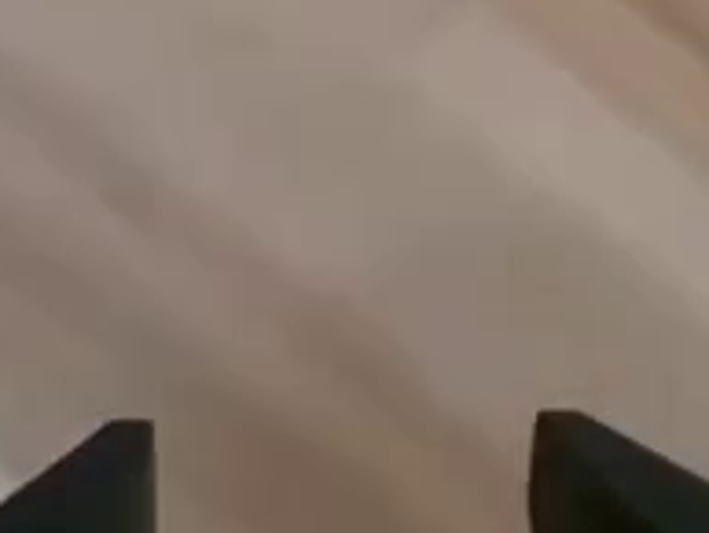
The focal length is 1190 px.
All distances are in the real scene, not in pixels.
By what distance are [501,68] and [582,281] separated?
3.6 cm

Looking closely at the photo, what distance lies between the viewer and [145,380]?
0.19m

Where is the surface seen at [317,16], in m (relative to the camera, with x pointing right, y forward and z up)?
(-0.006, 0.193, 0.040)

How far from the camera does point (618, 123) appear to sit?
19.0 centimetres

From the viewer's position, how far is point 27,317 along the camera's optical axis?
190 millimetres

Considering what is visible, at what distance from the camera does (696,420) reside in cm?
18.6

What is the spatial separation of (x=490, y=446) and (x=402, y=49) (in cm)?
6.4

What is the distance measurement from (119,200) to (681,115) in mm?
89

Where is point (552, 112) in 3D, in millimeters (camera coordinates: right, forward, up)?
(30, 191, 24)

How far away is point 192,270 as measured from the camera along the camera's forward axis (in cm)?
19.0

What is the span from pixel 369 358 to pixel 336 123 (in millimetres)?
38

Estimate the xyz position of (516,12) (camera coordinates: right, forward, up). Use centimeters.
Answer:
(2.5, 19.2, 4.0)

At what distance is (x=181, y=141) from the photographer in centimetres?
19.2

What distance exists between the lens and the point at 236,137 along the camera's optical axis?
0.630ft

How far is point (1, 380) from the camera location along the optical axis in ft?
0.62

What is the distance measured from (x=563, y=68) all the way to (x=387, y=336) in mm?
50

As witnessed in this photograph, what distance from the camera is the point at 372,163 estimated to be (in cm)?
19.1
